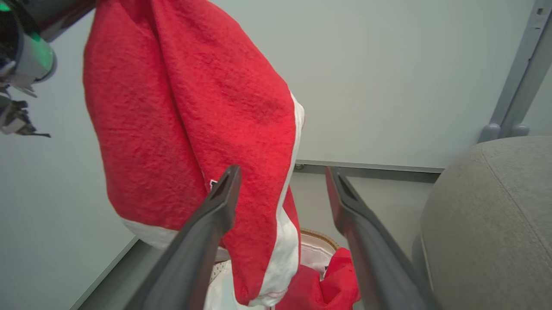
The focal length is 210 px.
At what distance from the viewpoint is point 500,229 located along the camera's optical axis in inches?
9.26

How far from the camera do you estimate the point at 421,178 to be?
711 mm

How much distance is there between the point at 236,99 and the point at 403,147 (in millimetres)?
629

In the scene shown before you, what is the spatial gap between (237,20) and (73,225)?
0.637 metres

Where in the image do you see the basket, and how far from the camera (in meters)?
(319, 235), 0.434 meters

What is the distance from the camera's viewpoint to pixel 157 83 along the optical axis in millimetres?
140

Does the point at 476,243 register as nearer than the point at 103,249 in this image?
Yes

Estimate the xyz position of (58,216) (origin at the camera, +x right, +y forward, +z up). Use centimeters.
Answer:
(-46.1, 42.4, -13.2)

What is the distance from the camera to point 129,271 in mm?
597

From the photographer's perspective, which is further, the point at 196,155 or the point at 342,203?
the point at 196,155

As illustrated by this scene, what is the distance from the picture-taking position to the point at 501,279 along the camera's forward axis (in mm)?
208

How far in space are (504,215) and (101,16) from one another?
431mm

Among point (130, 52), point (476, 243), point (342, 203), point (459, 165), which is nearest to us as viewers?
point (342, 203)

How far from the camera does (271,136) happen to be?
6.87 inches

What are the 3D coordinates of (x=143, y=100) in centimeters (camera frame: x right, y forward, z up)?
(-8.7, 13.6, 3.5)

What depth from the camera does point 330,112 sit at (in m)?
0.640

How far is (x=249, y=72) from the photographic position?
16.6cm

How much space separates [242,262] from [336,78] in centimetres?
55.1

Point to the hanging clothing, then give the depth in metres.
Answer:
(194,108), 0.144 metres
